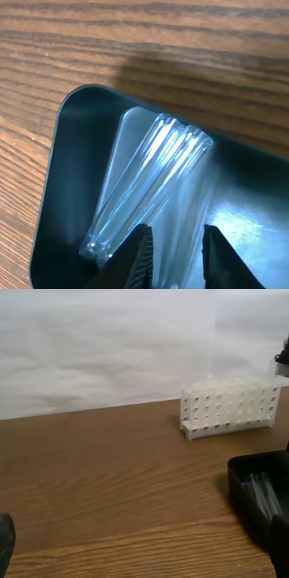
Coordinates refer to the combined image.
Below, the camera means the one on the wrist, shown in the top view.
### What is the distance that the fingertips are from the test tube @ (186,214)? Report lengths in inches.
2.6 inches

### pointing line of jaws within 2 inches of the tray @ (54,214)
no

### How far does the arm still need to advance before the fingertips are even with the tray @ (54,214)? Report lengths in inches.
1.9 inches

